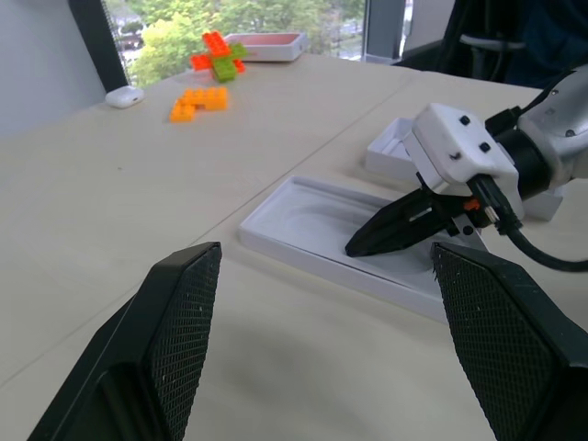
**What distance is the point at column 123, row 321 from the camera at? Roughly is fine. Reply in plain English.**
In this image, the depth of the point at column 123, row 321 is roughly 6 cm.

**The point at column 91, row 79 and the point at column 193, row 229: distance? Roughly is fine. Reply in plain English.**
The estimated distance from the point at column 193, row 229 to the point at column 91, row 79 is 64 cm.

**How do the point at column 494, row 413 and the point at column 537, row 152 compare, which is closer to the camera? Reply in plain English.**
The point at column 494, row 413 and the point at column 537, row 152 differ in depth, and the closer of them is the point at column 494, row 413.

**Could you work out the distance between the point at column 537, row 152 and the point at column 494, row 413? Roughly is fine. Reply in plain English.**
The distance of the point at column 537, row 152 from the point at column 494, row 413 is about 19 cm.

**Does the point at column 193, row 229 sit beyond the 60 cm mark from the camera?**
no

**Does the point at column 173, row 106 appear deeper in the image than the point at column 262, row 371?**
yes

